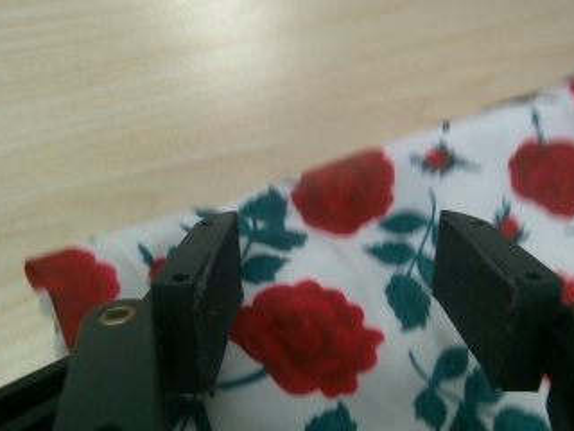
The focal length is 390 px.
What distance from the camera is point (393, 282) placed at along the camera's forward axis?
0.353 feet

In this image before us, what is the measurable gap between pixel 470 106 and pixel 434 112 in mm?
17

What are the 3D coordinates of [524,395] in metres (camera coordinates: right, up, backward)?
(0.057, -0.043, -0.091)

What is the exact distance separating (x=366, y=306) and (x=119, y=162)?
0.104 meters

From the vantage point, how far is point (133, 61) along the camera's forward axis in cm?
17.3

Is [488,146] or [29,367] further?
[488,146]

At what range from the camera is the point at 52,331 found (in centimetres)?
11.3

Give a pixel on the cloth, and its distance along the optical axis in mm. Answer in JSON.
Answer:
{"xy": [549, 169], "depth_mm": 146}

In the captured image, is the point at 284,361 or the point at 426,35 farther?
the point at 426,35

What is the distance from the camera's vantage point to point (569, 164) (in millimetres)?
147

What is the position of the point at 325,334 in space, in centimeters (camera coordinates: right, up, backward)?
(1.1, -3.5, -11.4)

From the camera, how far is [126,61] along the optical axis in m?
0.173

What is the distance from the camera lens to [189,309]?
0.070 m

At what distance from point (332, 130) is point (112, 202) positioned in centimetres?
8.9

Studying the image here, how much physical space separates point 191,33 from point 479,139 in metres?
0.138

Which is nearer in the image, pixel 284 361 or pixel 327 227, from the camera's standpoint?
pixel 284 361

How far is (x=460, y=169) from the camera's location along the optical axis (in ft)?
0.476

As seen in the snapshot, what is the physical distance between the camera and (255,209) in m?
0.136
